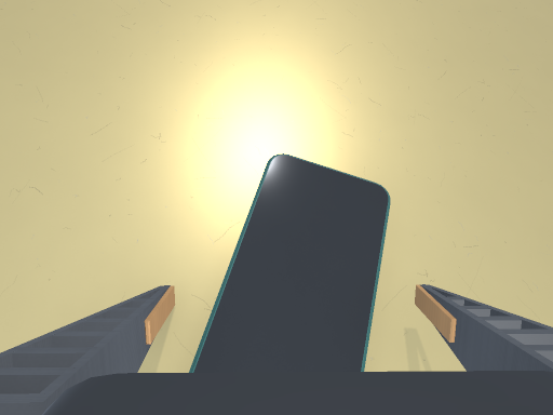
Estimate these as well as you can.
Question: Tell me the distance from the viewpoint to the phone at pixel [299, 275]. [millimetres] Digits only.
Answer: 162

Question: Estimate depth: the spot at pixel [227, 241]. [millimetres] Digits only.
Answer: 173

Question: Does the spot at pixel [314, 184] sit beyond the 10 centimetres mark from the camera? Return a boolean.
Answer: True

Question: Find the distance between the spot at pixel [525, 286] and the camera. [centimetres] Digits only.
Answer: 18

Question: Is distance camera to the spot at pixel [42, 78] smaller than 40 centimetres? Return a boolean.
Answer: True

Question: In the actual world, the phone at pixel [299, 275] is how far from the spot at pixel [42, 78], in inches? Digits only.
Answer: 7

